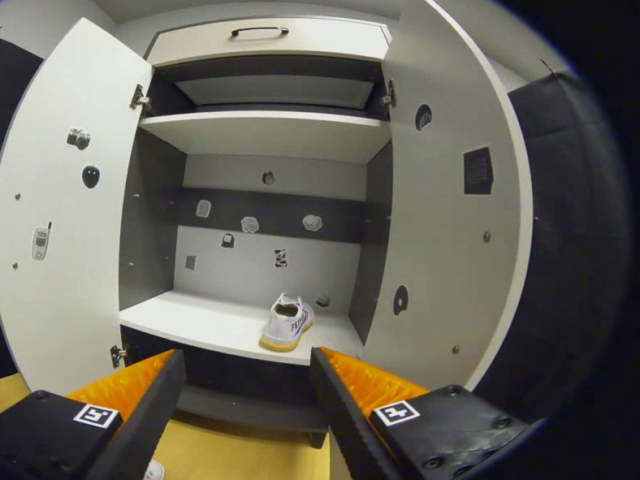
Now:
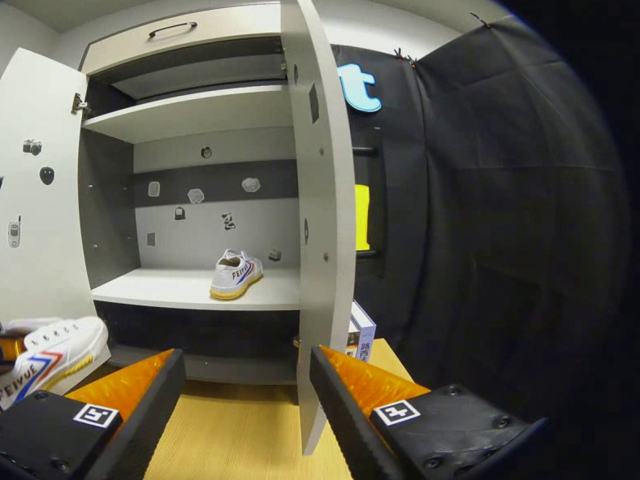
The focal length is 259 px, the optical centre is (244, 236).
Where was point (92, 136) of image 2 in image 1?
[146, 137]
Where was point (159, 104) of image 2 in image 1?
[231, 115]
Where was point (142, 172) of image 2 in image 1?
[192, 187]
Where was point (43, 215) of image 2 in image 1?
[79, 223]
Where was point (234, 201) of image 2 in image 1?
[290, 237]
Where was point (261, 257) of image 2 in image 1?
[311, 301]
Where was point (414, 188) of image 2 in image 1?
hidden
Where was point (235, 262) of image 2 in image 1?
[291, 310]
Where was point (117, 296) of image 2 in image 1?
[150, 327]
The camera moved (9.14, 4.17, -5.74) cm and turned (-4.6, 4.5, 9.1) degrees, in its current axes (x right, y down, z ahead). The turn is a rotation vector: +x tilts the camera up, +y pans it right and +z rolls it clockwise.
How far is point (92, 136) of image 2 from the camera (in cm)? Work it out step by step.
Same point in image 1: (146, 137)
Lens distortion: too large to triangulate
Estimated depth ≈ 52.3 cm
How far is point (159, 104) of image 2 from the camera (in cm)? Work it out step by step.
Same point in image 1: (231, 115)
Lens distortion: too large to triangulate
Estimated depth ≈ 45.8 cm
